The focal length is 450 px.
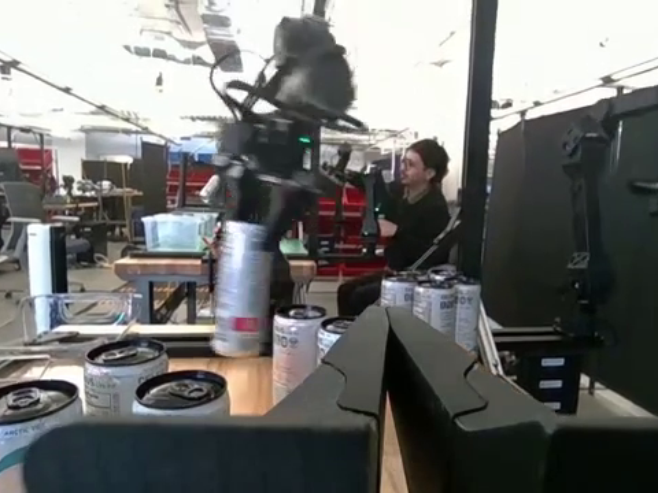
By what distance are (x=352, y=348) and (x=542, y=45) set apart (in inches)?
158.00

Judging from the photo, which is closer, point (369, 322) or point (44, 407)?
point (369, 322)

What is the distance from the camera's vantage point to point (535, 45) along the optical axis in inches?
134.50

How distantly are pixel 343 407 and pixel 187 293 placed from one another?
7.113ft

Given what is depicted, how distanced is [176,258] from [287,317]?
65.05 inches

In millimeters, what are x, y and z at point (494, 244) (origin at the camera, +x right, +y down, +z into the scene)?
(1347, -17, 3553)

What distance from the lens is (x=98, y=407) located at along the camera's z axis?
31.2 centimetres

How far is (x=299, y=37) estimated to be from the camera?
470mm

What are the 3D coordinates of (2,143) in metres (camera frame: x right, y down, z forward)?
(-3.344, -1.060, 4.677)

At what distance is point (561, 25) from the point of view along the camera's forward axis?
320.6 cm

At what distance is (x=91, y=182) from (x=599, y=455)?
5.482 metres

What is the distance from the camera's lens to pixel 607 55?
296.7 cm

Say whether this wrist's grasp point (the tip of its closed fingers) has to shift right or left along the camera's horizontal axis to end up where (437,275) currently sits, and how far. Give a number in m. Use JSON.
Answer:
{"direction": "right", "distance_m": 0.155}

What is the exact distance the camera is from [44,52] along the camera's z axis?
4.381 m

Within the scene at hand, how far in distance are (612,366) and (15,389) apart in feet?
9.278

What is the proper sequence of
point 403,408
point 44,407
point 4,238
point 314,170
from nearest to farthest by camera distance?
point 403,408
point 44,407
point 314,170
point 4,238

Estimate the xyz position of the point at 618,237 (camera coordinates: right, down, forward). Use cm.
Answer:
(159.1, -4.9, 234.6)

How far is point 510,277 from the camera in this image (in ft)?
10.773

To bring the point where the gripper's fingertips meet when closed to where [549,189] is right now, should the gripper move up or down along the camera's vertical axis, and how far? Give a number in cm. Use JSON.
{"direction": "up", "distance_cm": 39.9}

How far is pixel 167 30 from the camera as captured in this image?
13.915 ft

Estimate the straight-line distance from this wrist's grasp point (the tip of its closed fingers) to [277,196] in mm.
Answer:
427

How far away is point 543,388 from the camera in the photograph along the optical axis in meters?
0.825

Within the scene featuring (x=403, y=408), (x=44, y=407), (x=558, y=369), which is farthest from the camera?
(x=558, y=369)

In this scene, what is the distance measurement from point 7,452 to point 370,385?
0.254 metres

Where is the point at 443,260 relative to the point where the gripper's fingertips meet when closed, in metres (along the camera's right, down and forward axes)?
(0.196, 0.007, 0.699)

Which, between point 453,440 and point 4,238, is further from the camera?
point 4,238

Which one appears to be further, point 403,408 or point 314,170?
point 314,170
